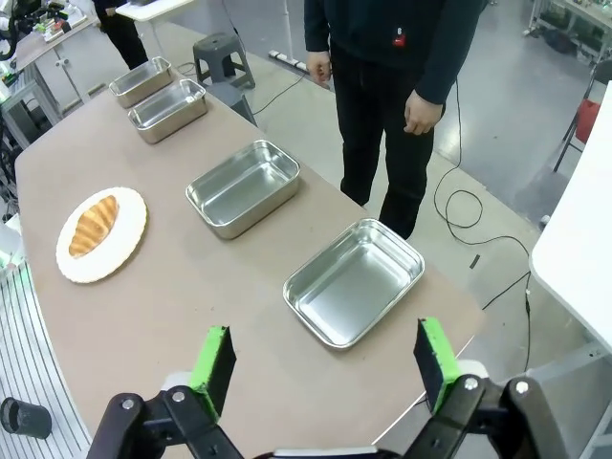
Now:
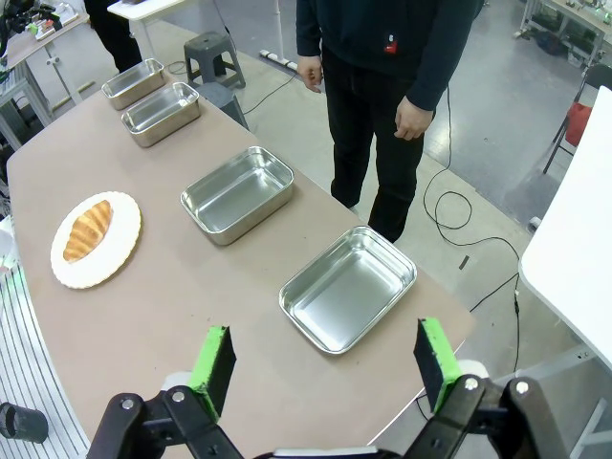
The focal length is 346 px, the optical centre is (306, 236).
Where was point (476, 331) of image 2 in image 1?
[487, 330]
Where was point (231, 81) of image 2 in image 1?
[241, 82]
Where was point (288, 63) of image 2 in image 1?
[297, 63]
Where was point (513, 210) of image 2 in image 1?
[524, 209]
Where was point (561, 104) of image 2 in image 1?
[571, 102]
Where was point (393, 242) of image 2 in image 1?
[402, 238]
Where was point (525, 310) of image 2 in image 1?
[536, 309]
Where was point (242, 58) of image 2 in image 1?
[251, 59]
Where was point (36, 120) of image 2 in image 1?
[46, 121]
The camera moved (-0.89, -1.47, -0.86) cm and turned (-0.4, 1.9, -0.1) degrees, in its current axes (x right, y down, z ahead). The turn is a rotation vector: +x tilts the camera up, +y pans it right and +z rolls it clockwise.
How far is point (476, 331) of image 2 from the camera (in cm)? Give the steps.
In image 1: (487, 330)
Lens distortion: too large to triangulate
Depth by eye ≈ 131.2 cm
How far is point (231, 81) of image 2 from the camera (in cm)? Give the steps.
In image 1: (241, 82)
Lens distortion: too large to triangulate
Depth by eye ≈ 233.2 cm
